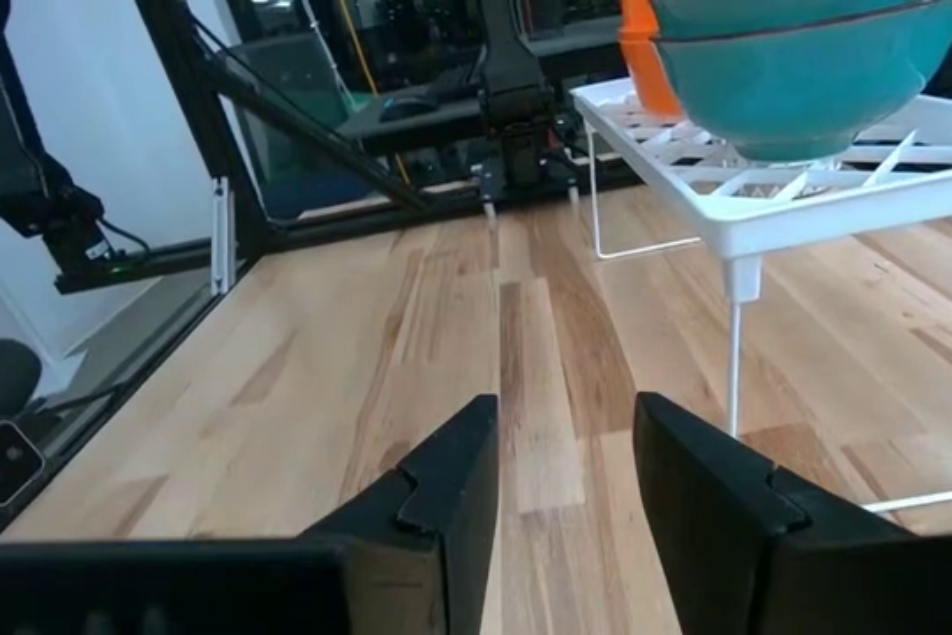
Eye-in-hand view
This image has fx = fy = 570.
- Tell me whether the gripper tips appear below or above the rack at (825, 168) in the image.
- below
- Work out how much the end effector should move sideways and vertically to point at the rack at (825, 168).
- 11.0cm to the right, 3.3cm up
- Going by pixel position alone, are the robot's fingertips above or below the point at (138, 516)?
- above
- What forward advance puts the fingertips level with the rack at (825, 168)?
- 13.4cm
